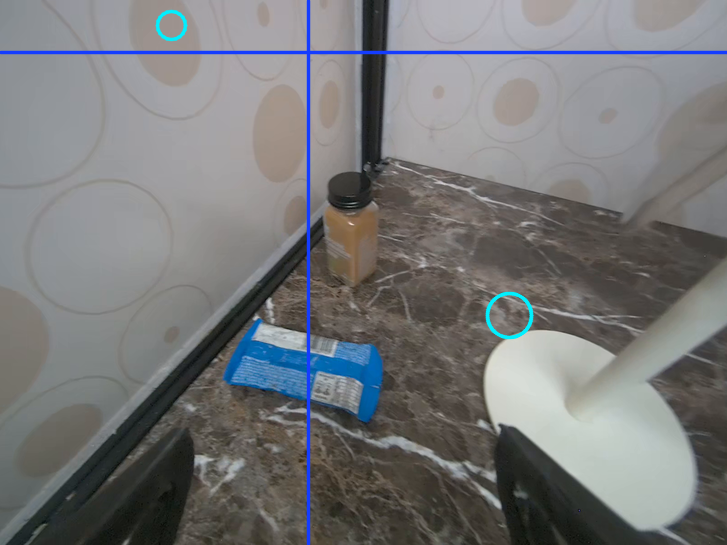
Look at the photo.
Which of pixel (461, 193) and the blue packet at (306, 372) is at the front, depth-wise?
When pixel (461, 193) and the blue packet at (306, 372) are compared by distance to the camera, the closer is the blue packet at (306, 372).
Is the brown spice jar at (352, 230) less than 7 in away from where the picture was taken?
No
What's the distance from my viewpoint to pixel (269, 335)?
Pixel (269, 335) lies at roughly 11.0 in from the camera.
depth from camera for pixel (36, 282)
The distance from the camera to pixel (36, 282) is 7.6 in.
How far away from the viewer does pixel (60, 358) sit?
From the lens, pixel (60, 358) is about 8.7 in away.
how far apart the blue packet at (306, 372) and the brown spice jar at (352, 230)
Straight-line distance, the blue packet at (306, 372) to the brown spice jar at (352, 230): 4.9 in.
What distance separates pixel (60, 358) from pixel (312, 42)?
In the real scene, pixel (60, 358) and pixel (312, 42) are separated by 15.7 in, point to point.
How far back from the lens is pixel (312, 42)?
From the viewpoint of this photo, pixel (312, 42) is 14.6 in away.
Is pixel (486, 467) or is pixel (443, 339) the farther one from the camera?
When pixel (486, 467) and pixel (443, 339) are compared by camera distance, the farther is pixel (443, 339).
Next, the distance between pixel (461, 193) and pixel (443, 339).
The Euclidean distance from pixel (461, 193) to pixel (443, 339) measures 9.9 in.
